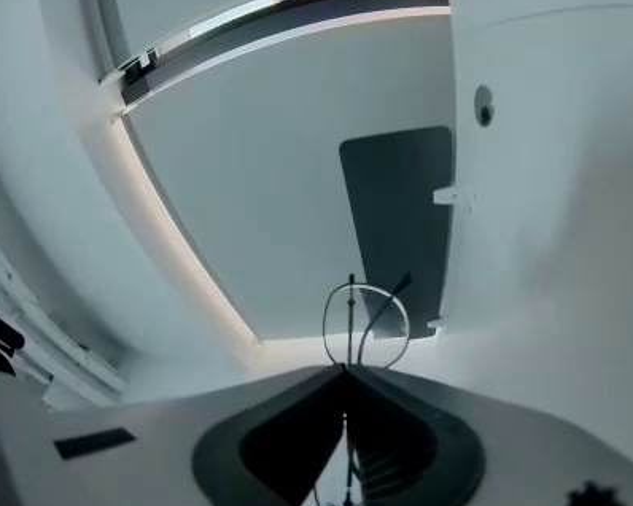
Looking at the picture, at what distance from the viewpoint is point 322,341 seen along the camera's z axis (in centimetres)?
131.5

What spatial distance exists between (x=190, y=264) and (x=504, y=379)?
1178 mm

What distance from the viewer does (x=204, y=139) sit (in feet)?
2.327

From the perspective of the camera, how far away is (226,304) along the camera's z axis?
1.248 meters

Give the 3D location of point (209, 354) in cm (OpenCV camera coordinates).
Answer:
(-65.6, 60.5, 135.6)

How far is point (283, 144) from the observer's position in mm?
693

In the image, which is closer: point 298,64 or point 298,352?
point 298,64

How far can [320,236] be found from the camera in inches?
34.94

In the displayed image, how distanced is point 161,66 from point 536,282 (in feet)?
3.671

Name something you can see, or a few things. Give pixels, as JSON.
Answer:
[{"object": "thin black wire-framed glasses", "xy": [361, 322]}]

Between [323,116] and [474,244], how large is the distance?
525 mm

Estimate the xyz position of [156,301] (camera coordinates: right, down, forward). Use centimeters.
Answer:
(-78.0, 23.4, 107.0)

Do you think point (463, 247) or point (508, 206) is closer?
point (508, 206)

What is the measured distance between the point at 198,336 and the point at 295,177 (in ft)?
3.326

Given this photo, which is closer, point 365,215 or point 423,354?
point 365,215

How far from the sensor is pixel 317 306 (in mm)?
1147

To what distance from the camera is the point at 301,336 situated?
4.440ft

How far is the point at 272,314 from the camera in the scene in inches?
48.77
